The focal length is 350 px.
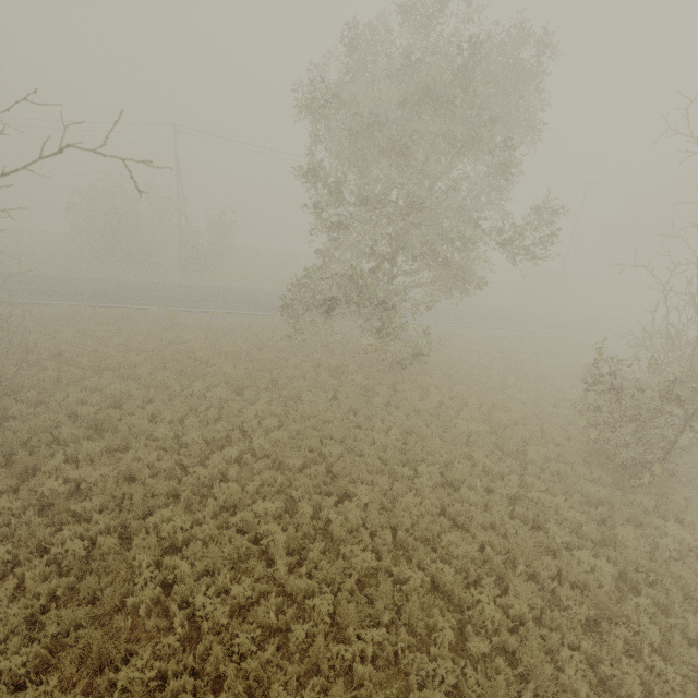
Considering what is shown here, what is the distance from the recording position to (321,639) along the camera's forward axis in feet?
19.0

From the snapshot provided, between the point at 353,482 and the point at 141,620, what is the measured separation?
547cm

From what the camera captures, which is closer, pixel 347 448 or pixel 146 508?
pixel 146 508

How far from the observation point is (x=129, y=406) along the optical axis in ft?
38.4

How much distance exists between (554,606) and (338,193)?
40.1 feet

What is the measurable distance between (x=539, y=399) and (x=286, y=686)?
13.9m

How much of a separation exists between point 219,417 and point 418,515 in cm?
739

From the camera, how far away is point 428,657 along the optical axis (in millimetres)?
6207

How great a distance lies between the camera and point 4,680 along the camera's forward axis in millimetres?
5250

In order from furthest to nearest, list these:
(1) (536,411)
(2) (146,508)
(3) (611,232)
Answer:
1. (3) (611,232)
2. (1) (536,411)
3. (2) (146,508)

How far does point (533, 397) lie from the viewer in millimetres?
14969

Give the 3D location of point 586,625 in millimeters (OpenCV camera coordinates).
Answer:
(4753, 5539, 6992)

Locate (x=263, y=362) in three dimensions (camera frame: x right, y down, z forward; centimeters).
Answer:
(-378, 60, 1539)

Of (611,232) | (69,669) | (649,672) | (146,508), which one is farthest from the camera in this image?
(611,232)

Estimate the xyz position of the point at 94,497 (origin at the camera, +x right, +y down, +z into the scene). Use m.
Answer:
(-5.96, 3.48, 8.16)

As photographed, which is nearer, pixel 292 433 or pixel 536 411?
pixel 292 433

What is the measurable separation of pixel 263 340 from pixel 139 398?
735 centimetres

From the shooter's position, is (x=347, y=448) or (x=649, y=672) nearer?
(x=649, y=672)

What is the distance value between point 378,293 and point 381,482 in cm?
667

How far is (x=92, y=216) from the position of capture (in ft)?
110

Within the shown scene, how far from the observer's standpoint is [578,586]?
24.8 ft
